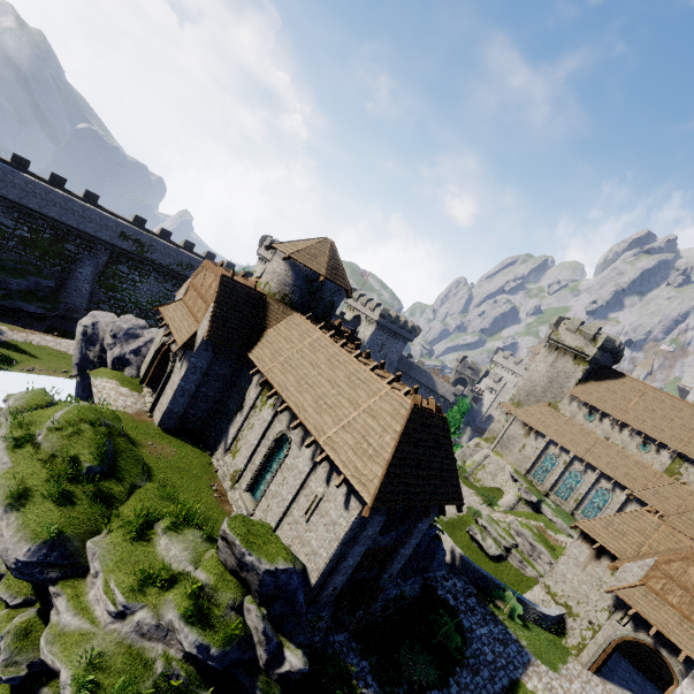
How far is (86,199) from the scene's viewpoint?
4014 centimetres

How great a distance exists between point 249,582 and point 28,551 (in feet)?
22.4

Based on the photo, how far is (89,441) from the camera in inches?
583

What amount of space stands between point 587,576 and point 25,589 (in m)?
30.7

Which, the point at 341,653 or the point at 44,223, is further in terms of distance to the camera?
the point at 44,223

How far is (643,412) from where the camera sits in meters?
42.2

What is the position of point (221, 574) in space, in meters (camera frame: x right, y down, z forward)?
(-4.24, 7.71, 12.30)

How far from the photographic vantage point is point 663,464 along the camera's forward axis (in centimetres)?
3904

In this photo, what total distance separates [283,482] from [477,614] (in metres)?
14.3

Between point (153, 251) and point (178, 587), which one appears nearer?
point (178, 587)

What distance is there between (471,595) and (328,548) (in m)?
13.2

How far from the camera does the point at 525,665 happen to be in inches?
739

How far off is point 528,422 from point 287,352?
38.4m

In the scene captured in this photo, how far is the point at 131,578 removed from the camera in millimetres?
11556

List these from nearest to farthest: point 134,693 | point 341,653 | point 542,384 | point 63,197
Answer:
point 134,693
point 341,653
point 63,197
point 542,384

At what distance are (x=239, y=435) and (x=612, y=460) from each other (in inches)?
1622

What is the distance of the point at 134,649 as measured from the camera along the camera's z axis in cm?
1073

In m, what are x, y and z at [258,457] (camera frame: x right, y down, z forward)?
(-4.45, 5.57, 18.39)

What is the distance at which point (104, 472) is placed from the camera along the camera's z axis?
47.5 feet

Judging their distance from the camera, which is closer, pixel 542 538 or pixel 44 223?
pixel 542 538

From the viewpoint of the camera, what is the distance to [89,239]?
128ft

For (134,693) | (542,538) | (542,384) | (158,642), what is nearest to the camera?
(134,693)

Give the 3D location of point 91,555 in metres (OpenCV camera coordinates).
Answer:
(-8.43, 6.89, 12.04)
